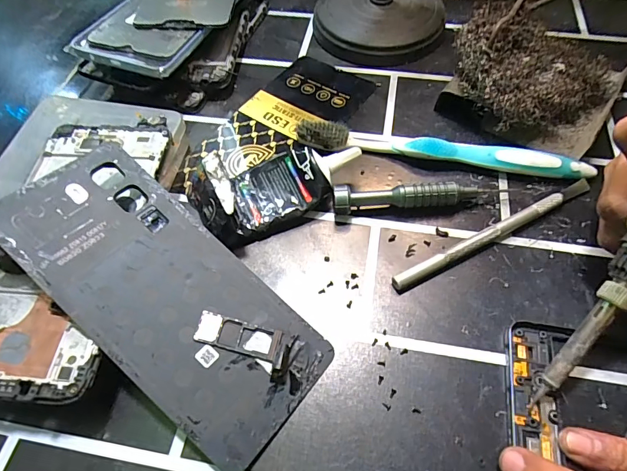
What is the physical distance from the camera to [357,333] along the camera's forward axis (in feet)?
0.671

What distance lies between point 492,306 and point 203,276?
0.151m

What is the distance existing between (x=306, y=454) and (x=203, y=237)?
0.116 meters

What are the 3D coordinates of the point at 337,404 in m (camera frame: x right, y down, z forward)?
(0.011, 0.079, 0.186)

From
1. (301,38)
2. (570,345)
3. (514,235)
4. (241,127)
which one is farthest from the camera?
(301,38)

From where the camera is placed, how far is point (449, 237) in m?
0.234

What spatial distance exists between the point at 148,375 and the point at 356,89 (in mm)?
235

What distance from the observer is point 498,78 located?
0.255m

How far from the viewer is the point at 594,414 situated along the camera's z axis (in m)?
0.182

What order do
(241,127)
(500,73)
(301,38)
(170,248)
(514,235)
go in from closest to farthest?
(170,248) → (514,235) → (500,73) → (241,127) → (301,38)

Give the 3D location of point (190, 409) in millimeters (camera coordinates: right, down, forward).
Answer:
(-54, 76, 176)

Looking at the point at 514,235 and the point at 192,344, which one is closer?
the point at 192,344

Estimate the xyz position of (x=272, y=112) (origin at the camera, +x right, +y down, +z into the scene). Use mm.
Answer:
(-30, -88, 293)

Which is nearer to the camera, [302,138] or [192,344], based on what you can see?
[192,344]

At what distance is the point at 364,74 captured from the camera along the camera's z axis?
0.314m

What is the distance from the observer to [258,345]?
19.4 cm

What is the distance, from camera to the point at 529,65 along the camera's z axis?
26.9 centimetres

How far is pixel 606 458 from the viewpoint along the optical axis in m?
0.163

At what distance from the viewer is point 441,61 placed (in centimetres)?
32.1

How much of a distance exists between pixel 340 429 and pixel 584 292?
0.483 ft

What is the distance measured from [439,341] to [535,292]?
0.061 m

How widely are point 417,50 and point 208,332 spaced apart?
0.262m
